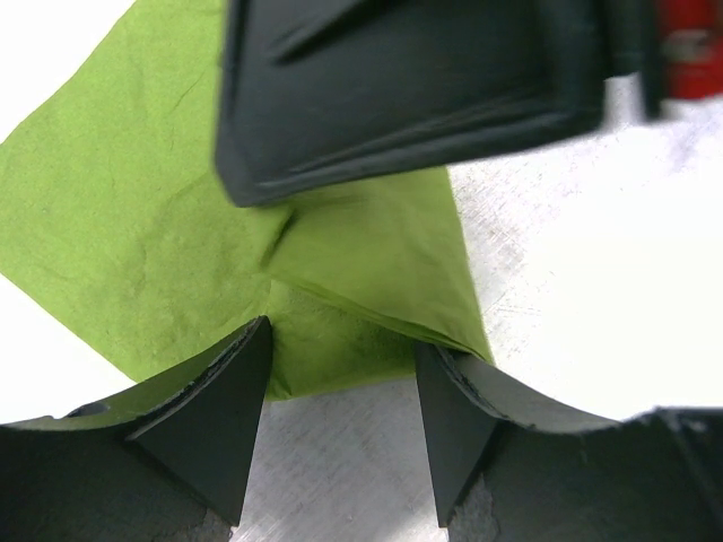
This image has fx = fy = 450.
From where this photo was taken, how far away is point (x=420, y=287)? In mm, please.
153 mm
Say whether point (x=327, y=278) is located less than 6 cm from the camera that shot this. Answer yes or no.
no
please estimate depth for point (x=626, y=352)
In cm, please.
16.3 cm
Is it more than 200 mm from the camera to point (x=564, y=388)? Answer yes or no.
no
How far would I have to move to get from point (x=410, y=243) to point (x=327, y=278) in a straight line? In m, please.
0.032 m
